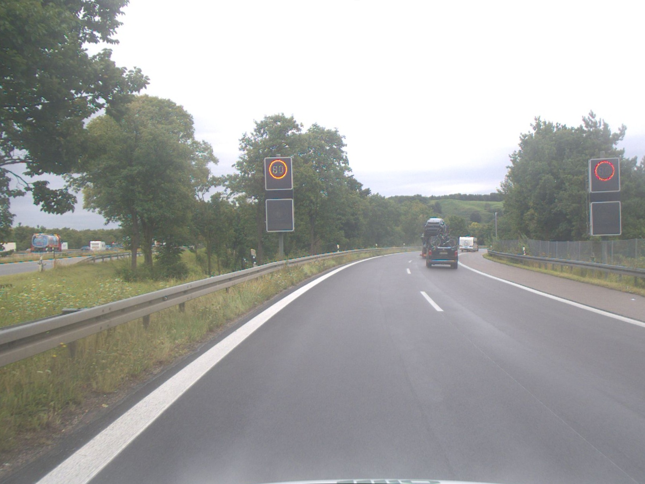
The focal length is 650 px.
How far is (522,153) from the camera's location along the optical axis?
2465 inches

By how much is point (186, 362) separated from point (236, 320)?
439 cm

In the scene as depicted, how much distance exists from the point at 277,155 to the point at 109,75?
91.1 ft

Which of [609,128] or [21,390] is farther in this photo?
[609,128]

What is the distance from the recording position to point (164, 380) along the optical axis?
7.20m

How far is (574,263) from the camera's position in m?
32.6

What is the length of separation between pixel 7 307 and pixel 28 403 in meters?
12.8

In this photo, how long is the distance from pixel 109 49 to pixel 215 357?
4.75 m

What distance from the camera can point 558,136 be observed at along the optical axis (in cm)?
5710

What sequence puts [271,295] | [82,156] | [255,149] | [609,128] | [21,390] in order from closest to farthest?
1. [21,390]
2. [82,156]
3. [271,295]
4. [255,149]
5. [609,128]

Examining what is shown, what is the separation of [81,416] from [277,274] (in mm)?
15422

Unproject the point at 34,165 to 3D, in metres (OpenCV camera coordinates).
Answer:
(-5.12, -1.29, 11.84)

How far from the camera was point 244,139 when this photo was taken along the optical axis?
128 ft

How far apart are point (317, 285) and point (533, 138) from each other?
3655cm

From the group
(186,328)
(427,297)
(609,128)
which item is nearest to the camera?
(186,328)

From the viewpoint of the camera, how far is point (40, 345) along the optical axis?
6294 mm

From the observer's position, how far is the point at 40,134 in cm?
1089

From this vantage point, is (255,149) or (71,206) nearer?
(71,206)

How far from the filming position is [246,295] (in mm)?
15137

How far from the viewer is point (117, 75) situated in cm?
964

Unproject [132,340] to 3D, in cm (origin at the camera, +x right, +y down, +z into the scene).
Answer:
(-260, 129, 907)

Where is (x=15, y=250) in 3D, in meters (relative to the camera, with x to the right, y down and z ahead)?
(-4.62, 0.12, 10.06)

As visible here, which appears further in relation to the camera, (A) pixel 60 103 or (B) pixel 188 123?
(B) pixel 188 123
